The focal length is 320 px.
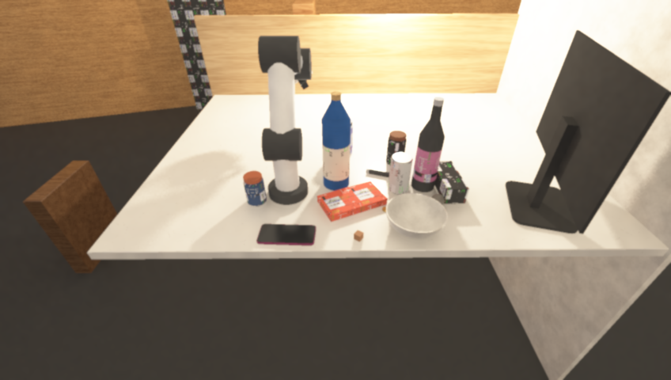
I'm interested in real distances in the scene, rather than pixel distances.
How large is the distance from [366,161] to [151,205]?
0.736 m

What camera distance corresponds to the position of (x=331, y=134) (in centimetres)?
94.4

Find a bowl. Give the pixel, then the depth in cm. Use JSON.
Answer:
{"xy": [416, 215], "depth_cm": 95.6}

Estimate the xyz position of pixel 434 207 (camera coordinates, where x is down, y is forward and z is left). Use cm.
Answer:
(4.9, 93.7, -28.5)

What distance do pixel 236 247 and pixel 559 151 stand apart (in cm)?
89.4

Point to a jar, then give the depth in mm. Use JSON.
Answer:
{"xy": [254, 188], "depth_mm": 956}

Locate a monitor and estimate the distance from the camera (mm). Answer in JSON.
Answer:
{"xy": [585, 137], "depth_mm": 769}

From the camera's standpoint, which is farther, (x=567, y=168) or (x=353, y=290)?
(x=353, y=290)

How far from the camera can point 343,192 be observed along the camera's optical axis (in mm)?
1017

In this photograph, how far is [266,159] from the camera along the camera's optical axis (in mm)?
932

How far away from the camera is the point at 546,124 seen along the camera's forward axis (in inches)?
40.70

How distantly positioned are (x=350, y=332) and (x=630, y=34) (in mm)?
1486

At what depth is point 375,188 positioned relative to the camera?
1033 mm

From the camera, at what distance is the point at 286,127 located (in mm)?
908

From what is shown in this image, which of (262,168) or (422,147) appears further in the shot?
(262,168)

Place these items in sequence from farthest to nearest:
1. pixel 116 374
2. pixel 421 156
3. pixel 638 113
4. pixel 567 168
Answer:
pixel 116 374 → pixel 421 156 → pixel 567 168 → pixel 638 113

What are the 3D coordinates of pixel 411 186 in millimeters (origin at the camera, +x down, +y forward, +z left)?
(-12, 1083, -253)

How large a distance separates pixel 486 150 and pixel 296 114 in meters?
0.856

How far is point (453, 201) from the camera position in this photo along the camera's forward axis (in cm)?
100.2

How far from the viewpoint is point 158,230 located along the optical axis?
3.013ft

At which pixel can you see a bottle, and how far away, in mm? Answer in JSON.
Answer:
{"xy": [429, 150], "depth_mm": 963}
